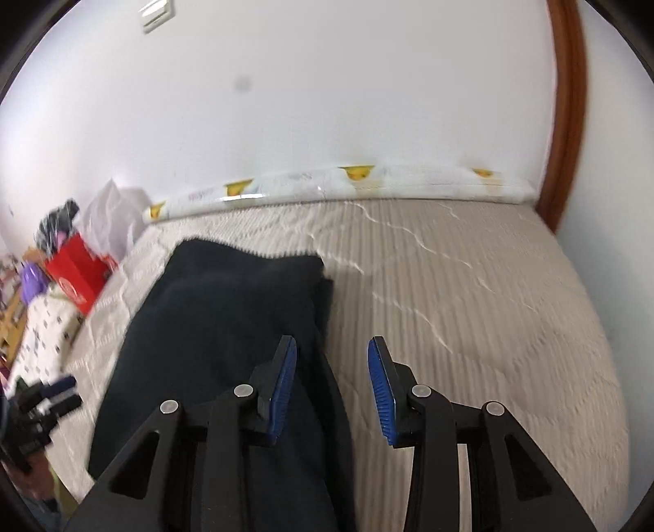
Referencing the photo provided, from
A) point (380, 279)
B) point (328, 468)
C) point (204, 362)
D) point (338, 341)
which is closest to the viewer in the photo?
point (328, 468)

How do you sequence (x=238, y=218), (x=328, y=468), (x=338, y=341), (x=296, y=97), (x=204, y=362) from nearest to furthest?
(x=328, y=468) < (x=204, y=362) < (x=338, y=341) < (x=296, y=97) < (x=238, y=218)

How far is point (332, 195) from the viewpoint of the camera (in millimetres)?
422

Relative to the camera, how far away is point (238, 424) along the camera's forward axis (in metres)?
0.061

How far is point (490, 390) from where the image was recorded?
190 mm

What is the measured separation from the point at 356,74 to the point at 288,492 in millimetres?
529

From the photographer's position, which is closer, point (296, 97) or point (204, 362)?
point (204, 362)

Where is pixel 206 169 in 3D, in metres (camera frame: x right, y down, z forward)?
(-0.270, -0.232, 0.460)

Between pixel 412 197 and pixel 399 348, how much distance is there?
277 millimetres

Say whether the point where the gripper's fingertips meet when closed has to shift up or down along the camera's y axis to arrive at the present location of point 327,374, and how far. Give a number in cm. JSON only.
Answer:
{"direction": "down", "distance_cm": 4.4}

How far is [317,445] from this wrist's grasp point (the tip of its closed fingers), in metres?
0.102

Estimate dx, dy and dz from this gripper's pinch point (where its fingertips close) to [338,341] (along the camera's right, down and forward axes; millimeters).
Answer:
(6, 30, 126)

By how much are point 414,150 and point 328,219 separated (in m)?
0.204

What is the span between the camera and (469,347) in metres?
0.225

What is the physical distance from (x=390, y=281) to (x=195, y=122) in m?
0.473

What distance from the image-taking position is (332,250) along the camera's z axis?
1.152 ft

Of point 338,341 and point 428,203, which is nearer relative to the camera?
point 338,341

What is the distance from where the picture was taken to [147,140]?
0.400 metres

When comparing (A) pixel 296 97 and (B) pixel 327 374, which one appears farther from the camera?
(A) pixel 296 97

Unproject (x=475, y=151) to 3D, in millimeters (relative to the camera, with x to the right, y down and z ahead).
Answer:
(265, -233, 371)

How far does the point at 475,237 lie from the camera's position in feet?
1.082

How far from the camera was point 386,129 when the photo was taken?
37.7 cm

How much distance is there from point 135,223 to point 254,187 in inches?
15.07

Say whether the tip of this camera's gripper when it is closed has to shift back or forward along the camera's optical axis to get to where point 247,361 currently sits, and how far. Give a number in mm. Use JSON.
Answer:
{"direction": "forward", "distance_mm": 78}

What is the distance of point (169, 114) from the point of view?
0.359 metres

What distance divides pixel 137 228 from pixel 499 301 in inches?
30.77

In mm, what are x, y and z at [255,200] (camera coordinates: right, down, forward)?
(-144, -144, 444)
